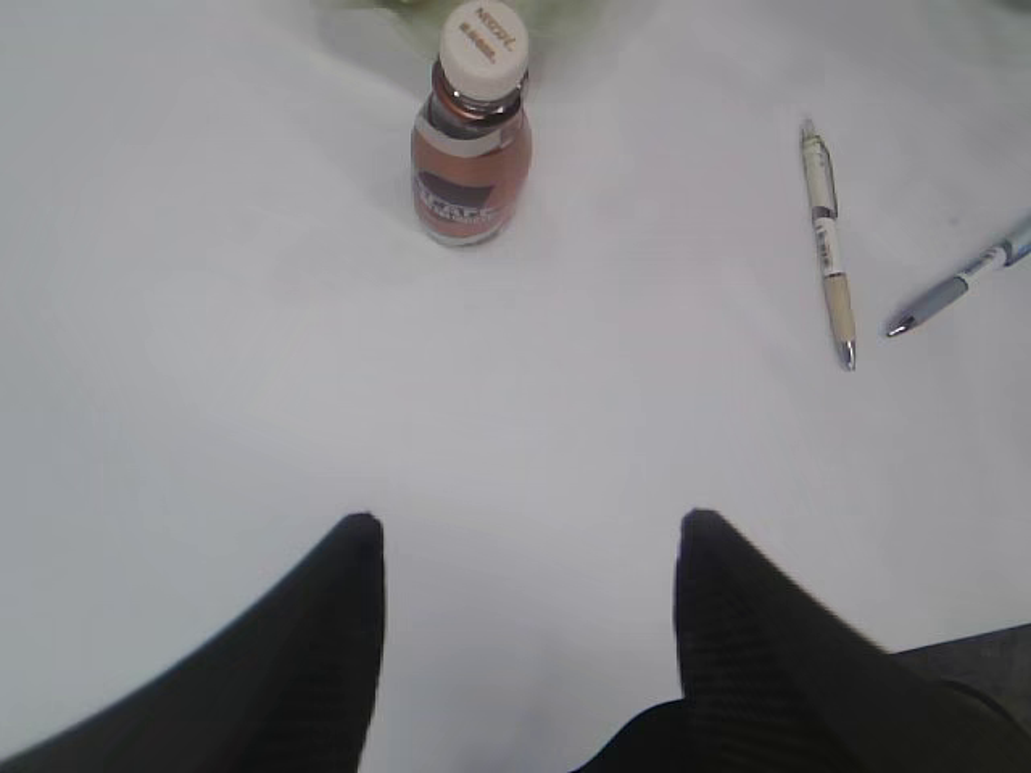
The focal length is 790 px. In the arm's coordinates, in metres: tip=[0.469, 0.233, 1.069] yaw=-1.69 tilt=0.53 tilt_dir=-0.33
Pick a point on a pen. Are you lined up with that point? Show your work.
Pen: pixel (817, 168)
Spot straight below the gripper: (454, 507)
Error right in the image ≈ 0.209 m
Error up in the image ≈ 0.197 m
Image right, in the arm's axes = (cos(yaw), sin(yaw)) = (cos(-1.69), sin(-1.69)) = (-0.119, -0.993)
Image up, in the arm's axes = (-sin(yaw), cos(yaw)) = (0.993, -0.119)
Move = error right × image right + error up × image up = 0.209 × (-0.119, -0.993) + 0.197 × (0.993, -0.119) = (0.171, -0.231) m
New position = tip + move = (0.469, 0.233) + (0.171, -0.231) = (0.640, 0.002) m
Distance to move = √(0.171² + (-0.231)²) = 0.287 m
Lined up (within 0.02 m)? 0.287 ≥ 0.02, so no
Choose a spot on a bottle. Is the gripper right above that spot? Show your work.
Bottle: pixel (471, 136)
Spot straight below the gripper: (454, 507)
Error right in the image ≈ 0.000 m
Error up in the image ≈ 0.153 m
Image right, in the arm's axes = (cos(yaw), sin(yaw)) = (cos(-1.69), sin(-1.69)) = (-0.119, -0.993)
Image up, in the arm's axes = (-sin(yaw), cos(yaw)) = (0.993, -0.119)
Move = error right × image right + error up × image up = 0.000 × (-0.119, -0.993) + 0.153 × (0.993, -0.119) = (0.152, -0.018) m
New position = tip + move = (0.469, 0.233) + (0.152, -0.018) = (0.621, 0.215) m
Distance to move = √(0.152² + (-0.018)²) = 0.153 m
Lined up (within 0.02 m)? 0.153 ≥ 0.02, so no
